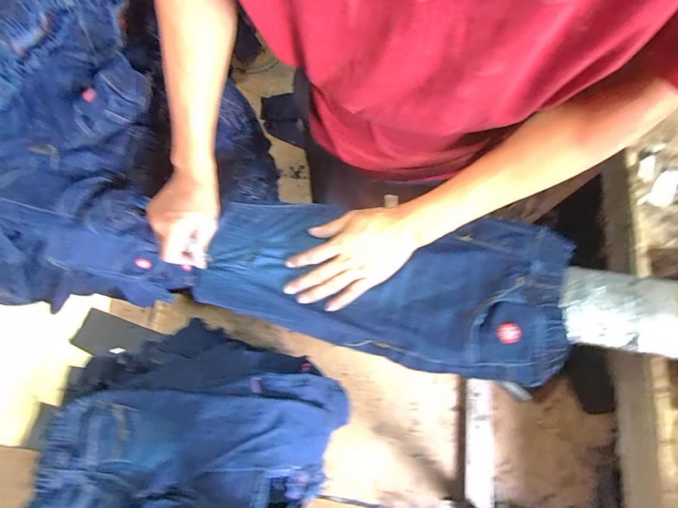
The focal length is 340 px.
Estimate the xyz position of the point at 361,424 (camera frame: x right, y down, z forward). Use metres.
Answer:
(0.088, 0.661, 1.332)

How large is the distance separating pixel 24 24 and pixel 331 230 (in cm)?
58.6

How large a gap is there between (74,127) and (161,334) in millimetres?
1078

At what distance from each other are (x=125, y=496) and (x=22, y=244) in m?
0.629

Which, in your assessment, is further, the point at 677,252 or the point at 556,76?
the point at 677,252

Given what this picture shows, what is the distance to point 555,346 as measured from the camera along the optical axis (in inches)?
16.34

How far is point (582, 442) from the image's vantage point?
114.3 centimetres

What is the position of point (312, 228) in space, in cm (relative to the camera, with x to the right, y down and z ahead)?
(-3.8, -3.7, 49.2)

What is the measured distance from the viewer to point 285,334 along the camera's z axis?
1354mm

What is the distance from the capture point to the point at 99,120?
1.790 ft

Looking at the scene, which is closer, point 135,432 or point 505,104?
point 505,104

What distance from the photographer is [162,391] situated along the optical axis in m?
0.806

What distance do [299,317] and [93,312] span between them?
4.838 ft

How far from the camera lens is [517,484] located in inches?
44.43

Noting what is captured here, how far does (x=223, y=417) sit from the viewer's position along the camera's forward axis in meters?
0.772

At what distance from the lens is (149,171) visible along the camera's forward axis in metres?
0.580

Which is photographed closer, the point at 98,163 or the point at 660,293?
the point at 660,293

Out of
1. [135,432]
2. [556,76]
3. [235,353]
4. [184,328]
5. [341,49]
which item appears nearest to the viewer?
[556,76]

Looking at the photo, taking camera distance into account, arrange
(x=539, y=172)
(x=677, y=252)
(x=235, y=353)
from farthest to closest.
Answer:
(x=235, y=353) > (x=677, y=252) > (x=539, y=172)

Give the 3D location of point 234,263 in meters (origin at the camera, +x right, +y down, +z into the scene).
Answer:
(-0.150, 0.014, 0.493)

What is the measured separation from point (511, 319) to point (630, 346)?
15.7cm

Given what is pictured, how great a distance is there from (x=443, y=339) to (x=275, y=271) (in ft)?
0.795

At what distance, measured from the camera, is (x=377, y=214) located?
1.455 feet
